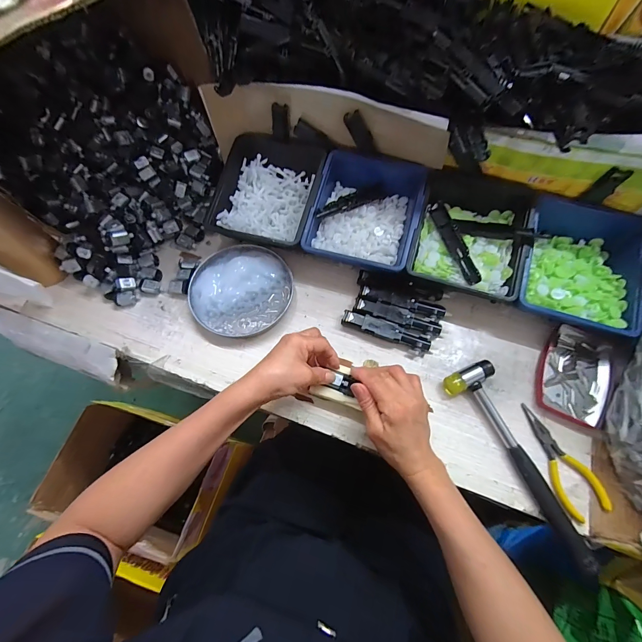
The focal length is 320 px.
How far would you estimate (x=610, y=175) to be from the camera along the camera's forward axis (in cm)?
38.4

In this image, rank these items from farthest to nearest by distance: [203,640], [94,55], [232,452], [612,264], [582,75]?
[232,452], [94,55], [612,264], [582,75], [203,640]

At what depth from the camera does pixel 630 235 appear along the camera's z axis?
0.423 m

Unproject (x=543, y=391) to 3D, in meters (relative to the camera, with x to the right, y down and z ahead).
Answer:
(0.287, 0.091, 0.409)

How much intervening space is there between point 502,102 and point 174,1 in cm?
40.2

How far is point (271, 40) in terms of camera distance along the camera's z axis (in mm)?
401

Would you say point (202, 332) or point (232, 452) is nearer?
point (202, 332)

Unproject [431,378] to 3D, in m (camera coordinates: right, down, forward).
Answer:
(0.146, 0.076, 0.417)

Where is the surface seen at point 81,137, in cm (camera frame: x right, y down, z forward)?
(-36.1, -27.7, 47.7)

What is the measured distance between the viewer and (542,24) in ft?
1.289

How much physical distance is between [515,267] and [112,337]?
551mm

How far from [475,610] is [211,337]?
407 mm

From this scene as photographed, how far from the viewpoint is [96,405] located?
657 mm

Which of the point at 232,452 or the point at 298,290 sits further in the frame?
the point at 232,452

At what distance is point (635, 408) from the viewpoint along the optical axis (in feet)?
1.132

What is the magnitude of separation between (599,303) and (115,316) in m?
0.653

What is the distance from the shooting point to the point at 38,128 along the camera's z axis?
44.3cm

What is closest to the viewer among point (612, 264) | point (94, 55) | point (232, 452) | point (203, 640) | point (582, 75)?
point (203, 640)

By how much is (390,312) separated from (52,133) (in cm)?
54.7

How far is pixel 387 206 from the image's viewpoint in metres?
0.484

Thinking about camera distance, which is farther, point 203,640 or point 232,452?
point 232,452

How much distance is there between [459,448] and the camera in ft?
1.261

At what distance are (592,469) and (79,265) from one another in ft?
2.345
